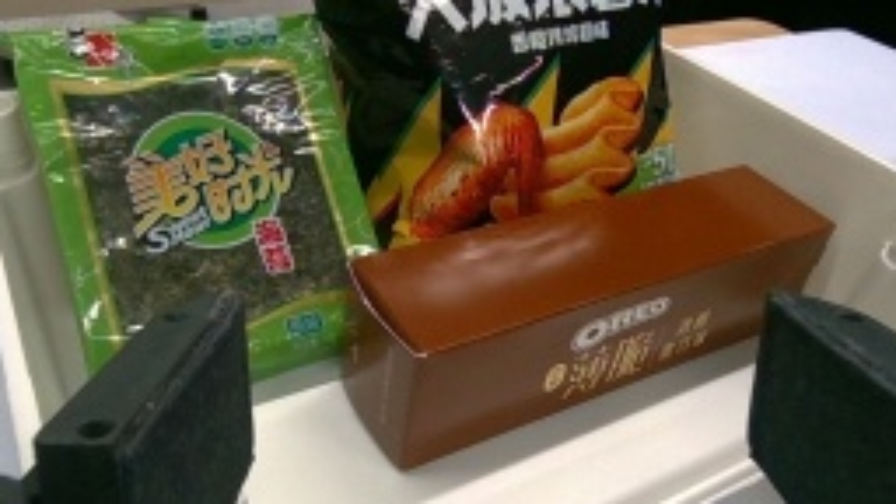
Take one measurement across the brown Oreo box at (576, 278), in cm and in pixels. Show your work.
Actual span ≈ 6.6 cm
Edges: (553, 215), (617, 385)
Span in the image = √((617 − 553)² + (385 − 215)²) = 182 px
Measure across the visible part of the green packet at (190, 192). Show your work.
Actual span ≈ 10.2 cm
Edges: (56, 226), (348, 153)
Span in the image = √((348 − 56)² + (226 − 153)²) = 301 px
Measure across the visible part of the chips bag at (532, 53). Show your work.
Actual span ≈ 12.1 cm
Edges: (332, 61), (658, 49)
Span in the image = √((658 − 332)² + (61 − 49)²) = 326 px
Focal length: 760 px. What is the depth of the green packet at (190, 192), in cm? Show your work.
Depth = focal length × actual span / span in the image = 760 × 10.2 / 301 = 25.8 cm
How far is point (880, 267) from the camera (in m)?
0.271
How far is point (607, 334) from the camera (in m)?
0.252
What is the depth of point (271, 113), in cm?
27.5
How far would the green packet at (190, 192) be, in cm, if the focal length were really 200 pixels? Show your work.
Depth = focal length × actual span / span in the image = 200 × 10.2 / 301 = 6.8 cm
